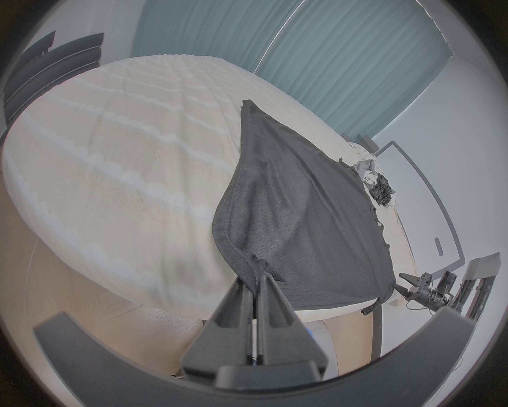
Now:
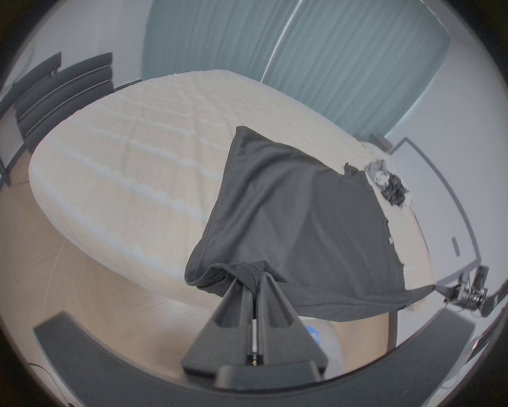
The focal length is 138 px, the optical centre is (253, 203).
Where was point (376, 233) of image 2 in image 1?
[370, 230]
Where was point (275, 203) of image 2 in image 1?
[275, 193]
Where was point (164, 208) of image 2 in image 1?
[134, 193]
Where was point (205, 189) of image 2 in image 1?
[191, 172]
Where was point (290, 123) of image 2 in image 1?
[284, 114]
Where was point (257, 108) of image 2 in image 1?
[251, 95]
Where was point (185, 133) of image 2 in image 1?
[170, 108]
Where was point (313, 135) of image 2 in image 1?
[306, 129]
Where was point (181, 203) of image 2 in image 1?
[158, 188]
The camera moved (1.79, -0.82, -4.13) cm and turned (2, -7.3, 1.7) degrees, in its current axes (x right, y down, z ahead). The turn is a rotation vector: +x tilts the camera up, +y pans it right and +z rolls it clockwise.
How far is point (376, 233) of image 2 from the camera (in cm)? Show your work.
Match in image 1: (370, 230)
Lens distortion: too large to triangulate
Depth by eye ≈ 32.1 cm
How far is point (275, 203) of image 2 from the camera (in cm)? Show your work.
Match in image 1: (275, 193)
Lens distortion: small
With the camera's turn undone = (275, 193) rotated by (-2, 7.3, -1.7) degrees = (293, 197)
Disparity in x = 293 − 275 = 18 px
Pixels from centre = 293 − 253 = 40 px
Depth = (focal length × move right − pixels from centre × move ahead) ÷ disparity = (138 × 1.79 − 40 × (-4.13)) ÷ 18 = (247.02 − (-165.2)) ÷ 18 = 412.22 ÷ 18 = 22.9 cm
